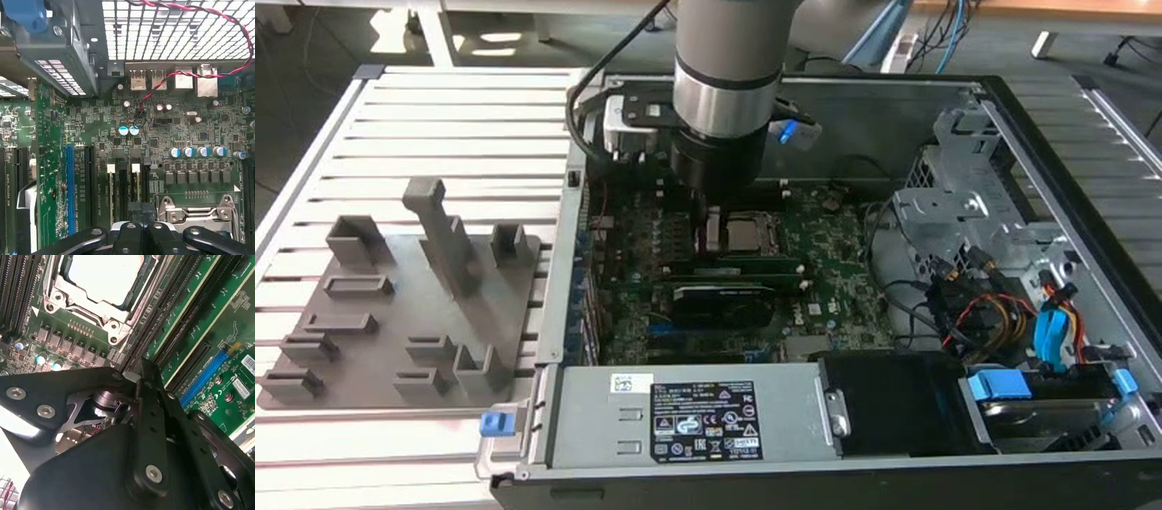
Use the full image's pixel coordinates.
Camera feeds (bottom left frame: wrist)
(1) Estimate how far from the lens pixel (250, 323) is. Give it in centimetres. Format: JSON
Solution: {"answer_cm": 16.3}
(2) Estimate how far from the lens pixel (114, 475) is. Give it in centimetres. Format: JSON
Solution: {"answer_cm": 6.7}
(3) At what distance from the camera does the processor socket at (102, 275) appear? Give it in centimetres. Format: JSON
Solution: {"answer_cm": 14.6}
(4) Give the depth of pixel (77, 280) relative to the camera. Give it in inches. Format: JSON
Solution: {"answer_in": 5.9}
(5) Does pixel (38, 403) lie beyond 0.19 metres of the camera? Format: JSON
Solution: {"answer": false}
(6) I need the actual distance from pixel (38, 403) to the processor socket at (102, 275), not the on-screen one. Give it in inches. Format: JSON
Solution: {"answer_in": 4.3}
